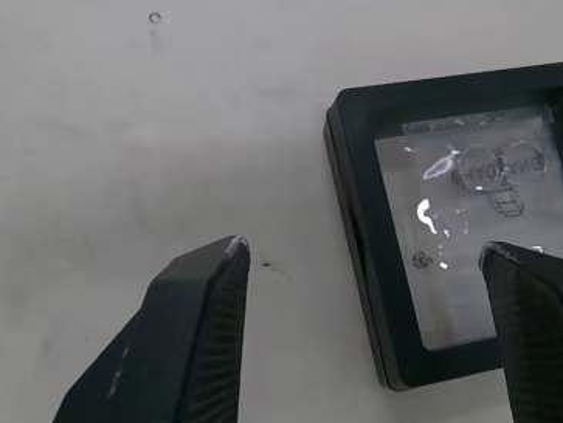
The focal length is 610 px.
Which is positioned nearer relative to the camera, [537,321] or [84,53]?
[537,321]

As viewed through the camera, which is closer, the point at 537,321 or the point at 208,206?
the point at 537,321

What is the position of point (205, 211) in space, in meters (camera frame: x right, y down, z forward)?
(-0.018, 0.000, 0.146)

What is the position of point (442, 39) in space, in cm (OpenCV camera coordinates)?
(4.4, -4.7, 16.3)

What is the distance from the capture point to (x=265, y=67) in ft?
0.514

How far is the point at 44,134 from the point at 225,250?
71mm

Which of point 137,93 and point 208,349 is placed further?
point 137,93

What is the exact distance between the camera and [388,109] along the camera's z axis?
0.464 feet

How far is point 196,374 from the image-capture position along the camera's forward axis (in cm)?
6.7

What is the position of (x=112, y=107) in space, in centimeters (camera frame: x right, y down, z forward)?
(-4.1, -2.5, 15.1)

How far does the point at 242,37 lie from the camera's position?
158 millimetres

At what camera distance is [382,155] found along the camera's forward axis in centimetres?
14.9

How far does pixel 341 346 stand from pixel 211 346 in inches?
2.72

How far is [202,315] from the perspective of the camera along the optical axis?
0.074 metres

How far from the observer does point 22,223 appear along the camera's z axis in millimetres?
142

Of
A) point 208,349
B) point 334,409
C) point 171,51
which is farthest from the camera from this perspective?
point 171,51

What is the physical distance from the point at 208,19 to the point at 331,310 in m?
0.081

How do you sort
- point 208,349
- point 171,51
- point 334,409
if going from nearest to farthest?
1. point 208,349
2. point 334,409
3. point 171,51

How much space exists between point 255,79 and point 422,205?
53 mm

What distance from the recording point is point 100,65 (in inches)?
6.04

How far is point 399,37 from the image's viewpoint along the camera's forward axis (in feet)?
0.531

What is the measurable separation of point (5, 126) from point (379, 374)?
10.5cm

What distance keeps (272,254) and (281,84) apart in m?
0.044
